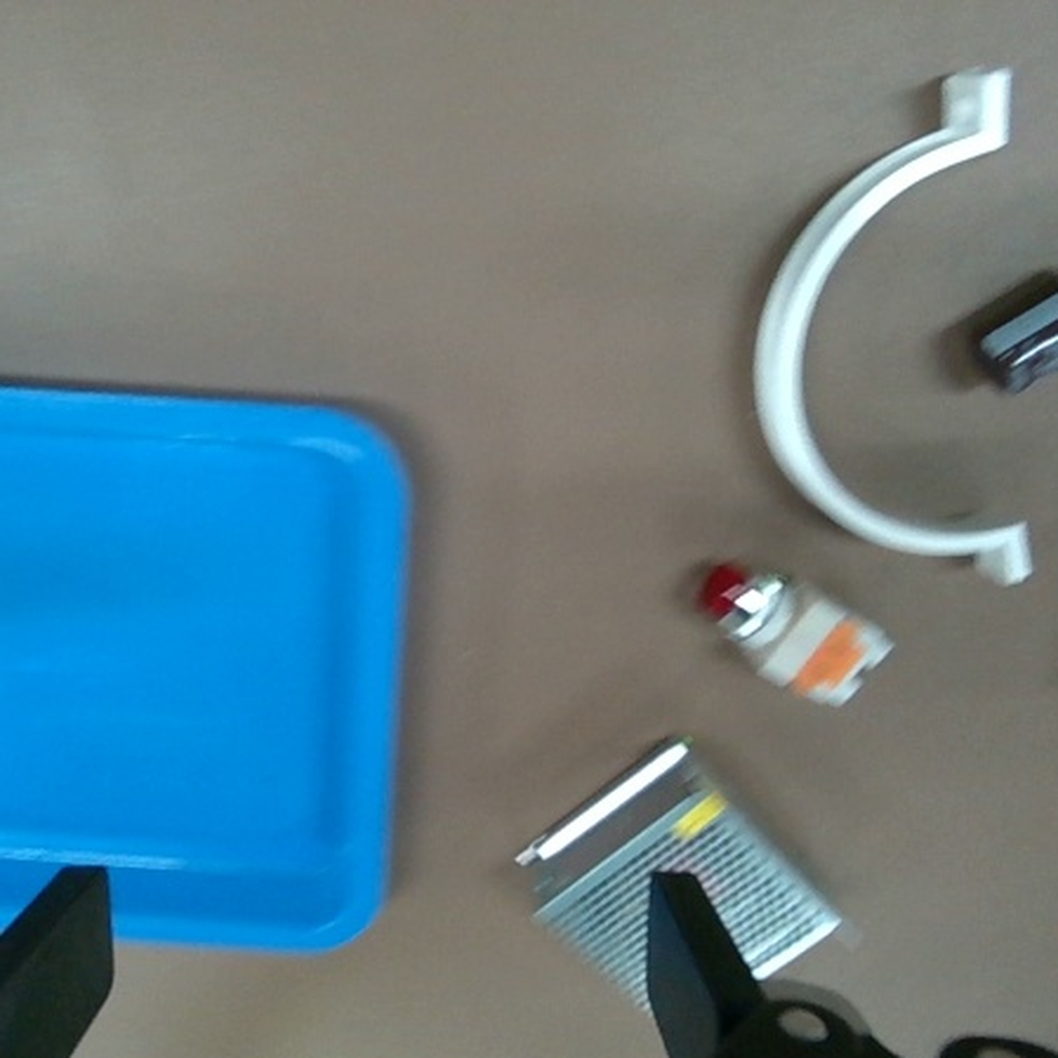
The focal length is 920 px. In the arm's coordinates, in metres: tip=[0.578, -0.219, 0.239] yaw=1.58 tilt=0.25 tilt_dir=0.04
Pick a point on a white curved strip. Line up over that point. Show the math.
White curved strip: pixel (976, 95)
Spot straight below the gripper: (405, 555)
Gap right in the picture ≈ 0.205 m
Gap up in the picture ≈ 0.163 m
Picture right, in the arm's axes = (cos(yaw), sin(yaw)) = (cos(1.58), sin(1.58)) = (-0.009, 1.000)
Picture up, in the arm's axes = (-sin(yaw), cos(yaw)) = (-1.000, -0.009)
Move = gap right × picture right + gap up × picture up = 0.205 × (-0.009, 1.000) + 0.163 × (-1.000, -0.009) = (-0.165, 0.204) m
Target = tip + move = (0.578, -0.219) + (-0.165, 0.204) = (0.413, -0.015) m
Length of the move = √((-0.165)² + 0.204²) = 0.262 m
Lined up before the move (within 0.02 m)? 0.262 ≥ 0.02, so no
